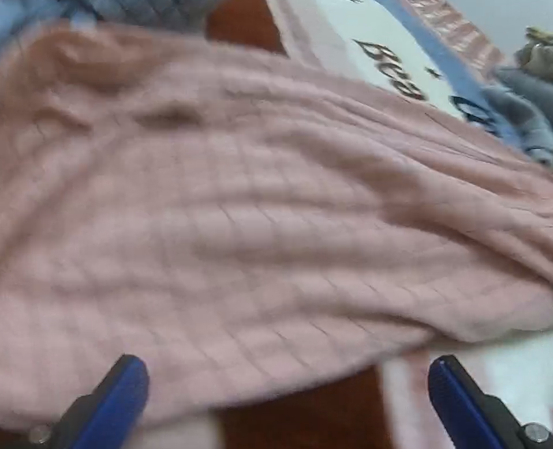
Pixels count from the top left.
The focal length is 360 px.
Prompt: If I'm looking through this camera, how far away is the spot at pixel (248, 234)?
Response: 15.4 cm, roughly.

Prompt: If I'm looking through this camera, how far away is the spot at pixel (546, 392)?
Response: 15.7 cm, roughly.

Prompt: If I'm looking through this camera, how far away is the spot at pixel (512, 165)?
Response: 26.3 cm, roughly.

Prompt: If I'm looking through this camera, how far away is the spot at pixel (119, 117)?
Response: 16.6 cm, roughly.

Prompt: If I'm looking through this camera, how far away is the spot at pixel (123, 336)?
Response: 12.1 cm, roughly.

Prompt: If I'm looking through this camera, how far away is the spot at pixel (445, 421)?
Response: 8.5 cm, roughly.

